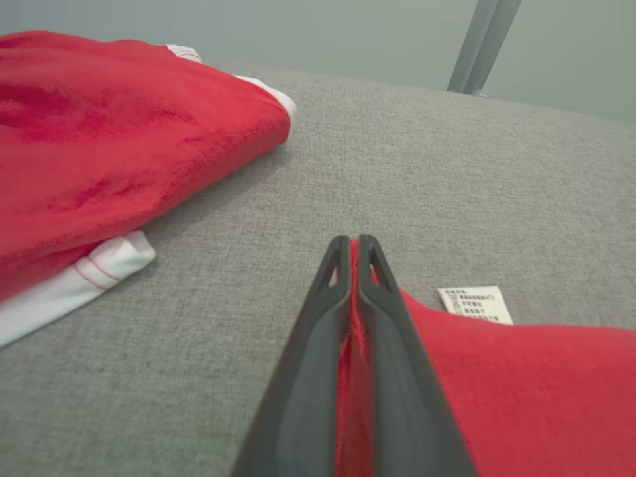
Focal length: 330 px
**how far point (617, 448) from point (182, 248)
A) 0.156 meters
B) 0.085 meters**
A

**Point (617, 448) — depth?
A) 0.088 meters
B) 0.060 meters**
A

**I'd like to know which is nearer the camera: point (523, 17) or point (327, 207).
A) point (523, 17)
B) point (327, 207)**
B

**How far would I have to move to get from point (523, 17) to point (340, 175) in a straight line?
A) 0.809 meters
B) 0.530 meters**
B

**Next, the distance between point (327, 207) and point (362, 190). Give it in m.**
0.021 meters.

